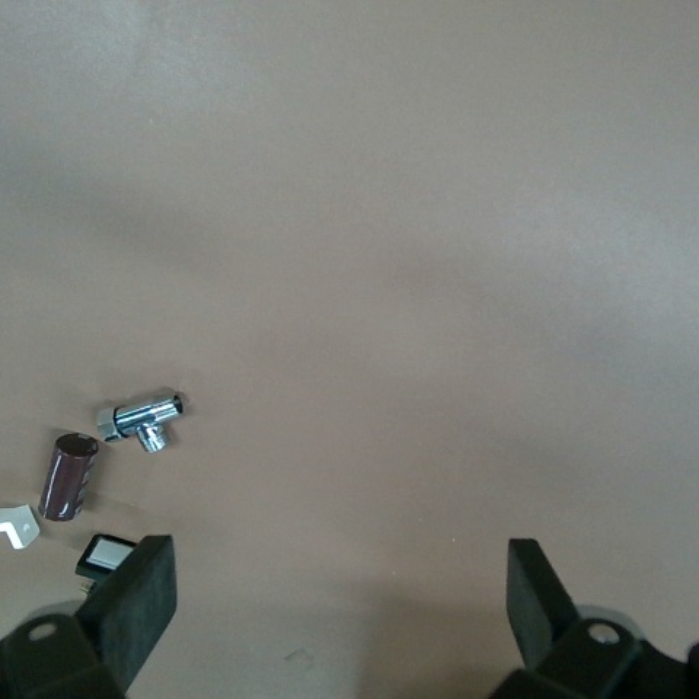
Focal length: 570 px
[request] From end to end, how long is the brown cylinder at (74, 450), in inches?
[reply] Somewhere around 2.7 in.
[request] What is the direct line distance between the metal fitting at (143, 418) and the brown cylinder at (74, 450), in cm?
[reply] About 5.8 cm apart.
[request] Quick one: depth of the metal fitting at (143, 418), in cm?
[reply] The metal fitting at (143, 418) sits about 40.6 cm away.
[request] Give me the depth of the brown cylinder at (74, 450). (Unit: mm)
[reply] About 410 mm from the camera.
